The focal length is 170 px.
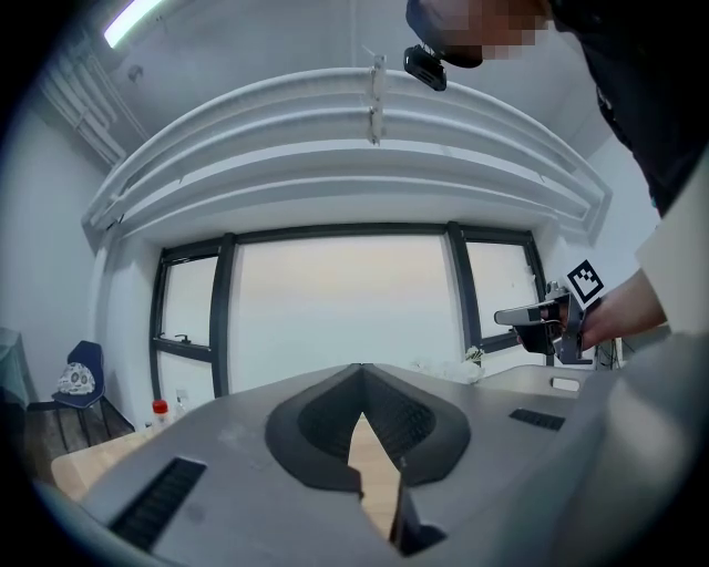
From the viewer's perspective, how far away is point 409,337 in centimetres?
96.8

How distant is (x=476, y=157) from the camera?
0.767 meters

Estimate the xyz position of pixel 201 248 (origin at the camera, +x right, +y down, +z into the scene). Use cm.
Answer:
(-122.3, -26.8, 102.8)

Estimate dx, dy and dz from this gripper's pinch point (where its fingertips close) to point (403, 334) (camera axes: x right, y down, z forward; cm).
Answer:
(28.0, 26.6, 86.1)

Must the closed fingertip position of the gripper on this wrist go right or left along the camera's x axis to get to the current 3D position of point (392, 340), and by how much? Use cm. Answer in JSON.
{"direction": "right", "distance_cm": 21.0}

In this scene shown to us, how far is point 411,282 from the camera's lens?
104.8 cm

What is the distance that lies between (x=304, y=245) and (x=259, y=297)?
17.92 inches

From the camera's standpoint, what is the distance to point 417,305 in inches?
40.00

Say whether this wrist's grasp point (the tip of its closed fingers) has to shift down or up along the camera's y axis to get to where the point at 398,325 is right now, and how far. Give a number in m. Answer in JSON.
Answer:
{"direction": "down", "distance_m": 0.206}

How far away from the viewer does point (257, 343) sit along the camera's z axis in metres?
0.936

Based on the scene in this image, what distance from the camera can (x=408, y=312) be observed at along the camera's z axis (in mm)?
1003

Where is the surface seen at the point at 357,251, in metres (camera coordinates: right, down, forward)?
(0.006, -0.202, 1.089)

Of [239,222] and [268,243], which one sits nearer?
[239,222]

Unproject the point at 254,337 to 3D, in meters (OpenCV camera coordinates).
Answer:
(-0.651, 0.350, 0.945)

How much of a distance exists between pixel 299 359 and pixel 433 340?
83.0cm

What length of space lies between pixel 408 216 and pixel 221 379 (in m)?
1.611

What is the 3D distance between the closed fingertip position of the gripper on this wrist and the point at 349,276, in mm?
945

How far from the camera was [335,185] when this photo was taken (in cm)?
83.5

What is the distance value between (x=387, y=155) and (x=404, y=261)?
0.658 m

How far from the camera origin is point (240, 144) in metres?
0.595

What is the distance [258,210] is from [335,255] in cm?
54.4

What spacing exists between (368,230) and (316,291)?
1.718 ft

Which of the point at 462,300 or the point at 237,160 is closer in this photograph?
the point at 237,160

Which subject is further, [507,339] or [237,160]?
[507,339]

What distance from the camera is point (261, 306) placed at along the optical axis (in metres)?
0.992
